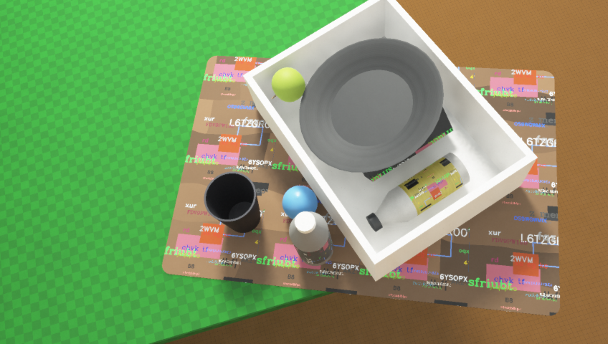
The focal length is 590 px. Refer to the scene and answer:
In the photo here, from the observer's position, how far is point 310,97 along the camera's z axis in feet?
3.400

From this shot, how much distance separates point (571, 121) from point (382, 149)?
1.079 m

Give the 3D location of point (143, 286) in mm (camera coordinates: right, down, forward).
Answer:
(-280, 199, 1035)

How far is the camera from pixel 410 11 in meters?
2.010

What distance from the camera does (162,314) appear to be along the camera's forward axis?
101.2 cm

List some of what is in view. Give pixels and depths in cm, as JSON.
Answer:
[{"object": "plate", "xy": [371, 104], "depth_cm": 99.9}, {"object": "ball", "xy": [299, 201], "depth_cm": 99.4}, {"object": "cup", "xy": [233, 201], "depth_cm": 105.5}, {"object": "bottle", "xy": [420, 192], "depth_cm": 97.2}]

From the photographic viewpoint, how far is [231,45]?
3.958 ft

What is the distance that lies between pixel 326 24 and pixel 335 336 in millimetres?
868

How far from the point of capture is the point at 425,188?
97.3 cm

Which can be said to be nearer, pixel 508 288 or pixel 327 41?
pixel 508 288

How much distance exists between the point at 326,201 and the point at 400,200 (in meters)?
0.120

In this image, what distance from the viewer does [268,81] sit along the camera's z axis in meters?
1.068

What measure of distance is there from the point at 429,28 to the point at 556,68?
0.417 m

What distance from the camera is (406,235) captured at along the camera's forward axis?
888mm

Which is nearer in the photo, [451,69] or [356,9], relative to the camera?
[451,69]

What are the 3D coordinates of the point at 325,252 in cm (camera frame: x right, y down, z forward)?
(3.5, 13.1, 96.4)

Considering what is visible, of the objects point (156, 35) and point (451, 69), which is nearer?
point (451, 69)

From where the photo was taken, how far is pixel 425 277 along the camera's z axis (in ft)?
3.214
